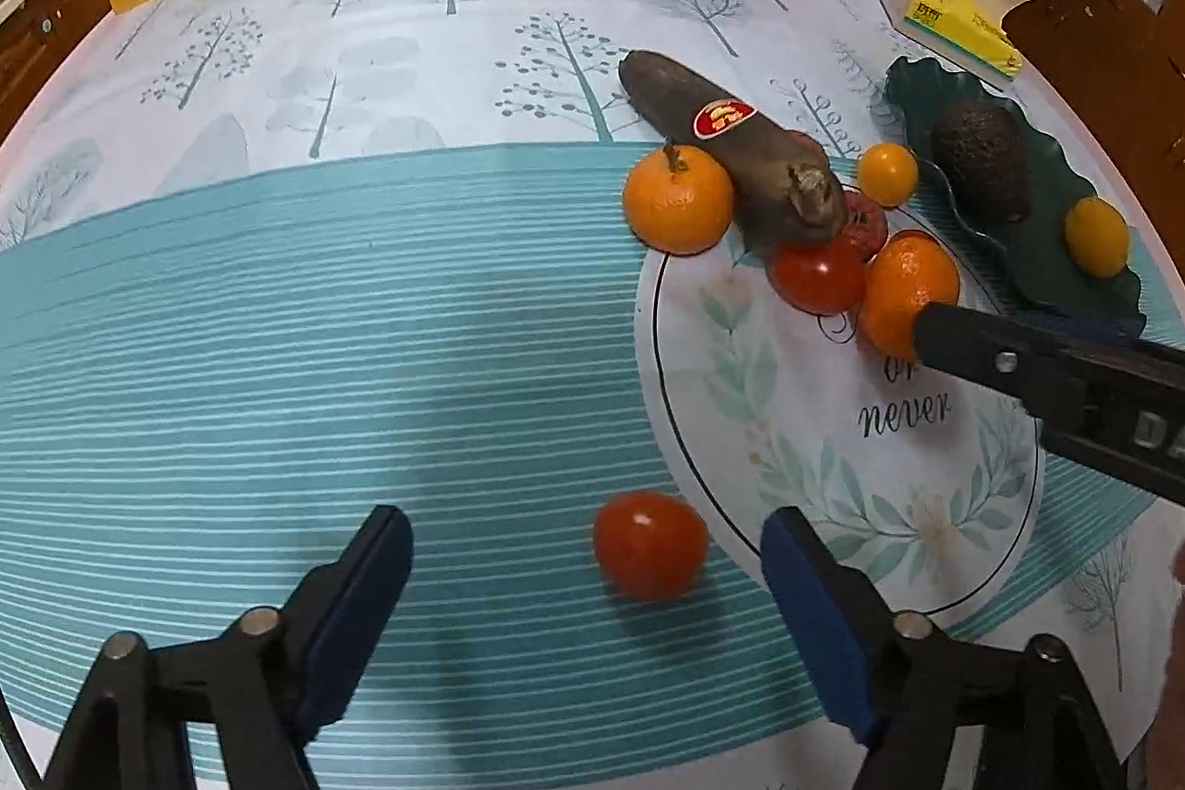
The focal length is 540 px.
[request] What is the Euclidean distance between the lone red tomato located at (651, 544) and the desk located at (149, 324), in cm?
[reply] Around 19.3 cm.
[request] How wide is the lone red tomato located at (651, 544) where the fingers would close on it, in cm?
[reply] Just about 3.0 cm.
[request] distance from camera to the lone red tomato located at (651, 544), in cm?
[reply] It's roughly 12.5 cm from the lens.
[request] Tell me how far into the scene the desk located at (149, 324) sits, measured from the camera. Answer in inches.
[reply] Around 6.1 in.
